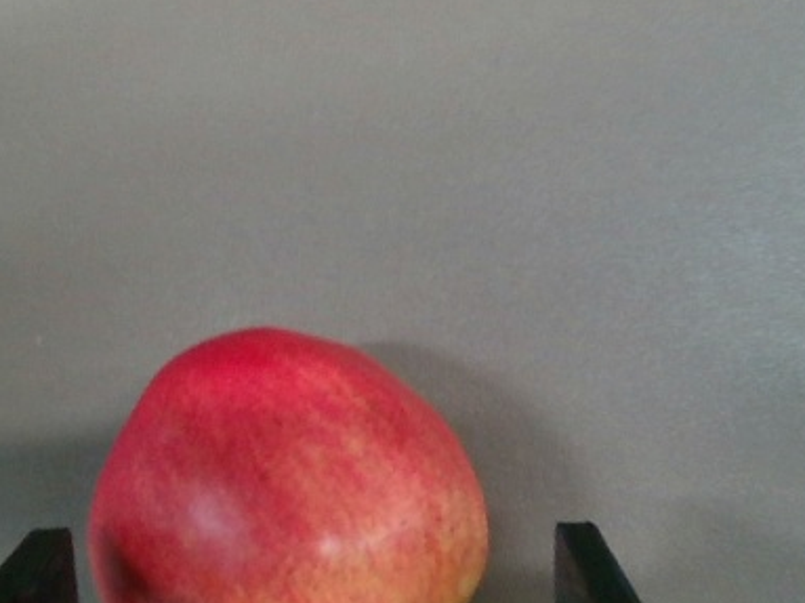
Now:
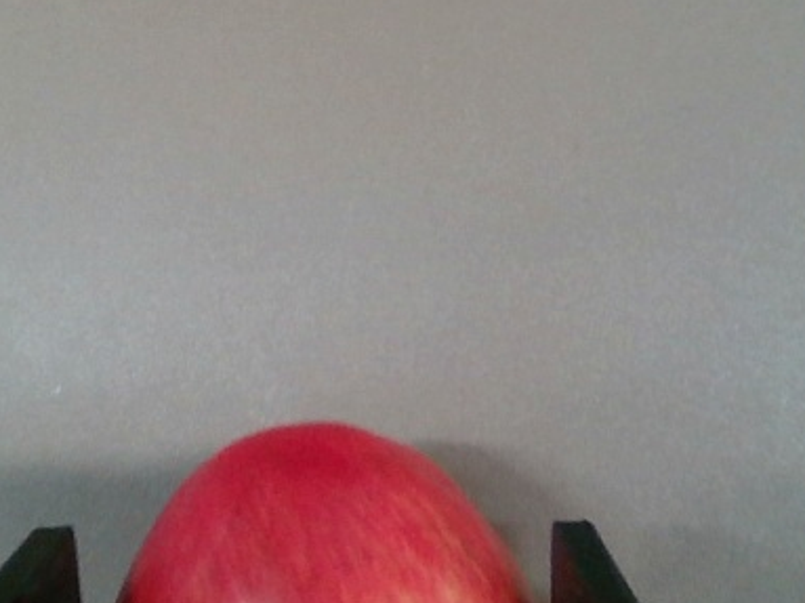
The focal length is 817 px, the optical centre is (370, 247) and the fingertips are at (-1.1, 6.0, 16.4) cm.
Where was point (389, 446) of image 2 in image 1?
[313, 340]
